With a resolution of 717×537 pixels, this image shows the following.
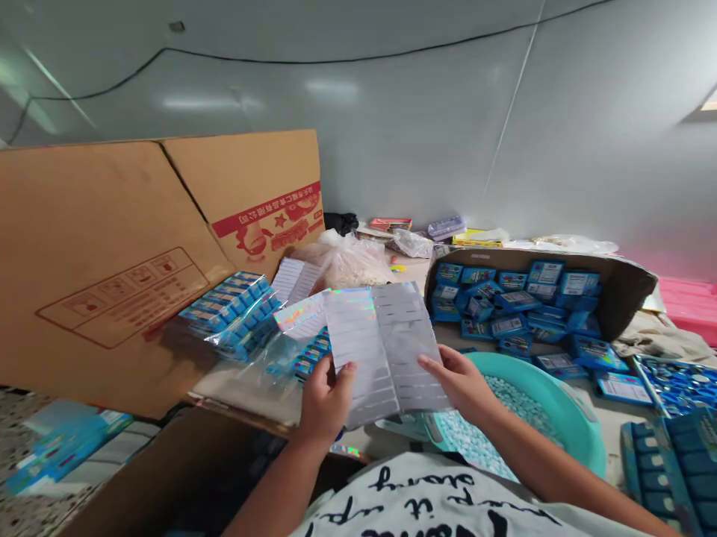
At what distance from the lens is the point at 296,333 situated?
706 mm

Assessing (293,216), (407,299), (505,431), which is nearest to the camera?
(505,431)

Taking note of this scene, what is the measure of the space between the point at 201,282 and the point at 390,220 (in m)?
0.968

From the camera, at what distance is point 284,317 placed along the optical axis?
722mm

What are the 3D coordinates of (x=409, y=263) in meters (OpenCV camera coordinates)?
(0.252, -0.032, 1.116)

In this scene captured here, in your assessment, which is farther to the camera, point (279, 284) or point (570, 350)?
point (279, 284)

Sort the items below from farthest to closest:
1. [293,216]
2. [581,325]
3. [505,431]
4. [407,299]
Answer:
[293,216] → [581,325] → [407,299] → [505,431]

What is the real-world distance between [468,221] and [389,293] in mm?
987

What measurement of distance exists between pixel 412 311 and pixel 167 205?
533mm

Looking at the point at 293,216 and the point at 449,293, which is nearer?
the point at 449,293

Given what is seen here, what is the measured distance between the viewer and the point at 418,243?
108.6 centimetres

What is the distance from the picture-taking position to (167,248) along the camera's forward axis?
50.8 cm

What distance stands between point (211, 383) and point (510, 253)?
3.339 feet

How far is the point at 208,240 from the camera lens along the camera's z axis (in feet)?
1.927

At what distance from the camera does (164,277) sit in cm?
52.0

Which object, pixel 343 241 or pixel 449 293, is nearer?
pixel 449 293

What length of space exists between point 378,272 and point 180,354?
0.676m

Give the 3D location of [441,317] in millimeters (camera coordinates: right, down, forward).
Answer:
(264, 208, 727)

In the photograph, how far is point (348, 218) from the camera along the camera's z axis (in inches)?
51.15

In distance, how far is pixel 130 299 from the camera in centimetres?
47.7

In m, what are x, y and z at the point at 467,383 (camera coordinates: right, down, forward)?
(0.141, 0.198, 0.293)

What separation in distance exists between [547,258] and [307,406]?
77.1 cm

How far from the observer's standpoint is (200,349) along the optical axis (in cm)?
68.8
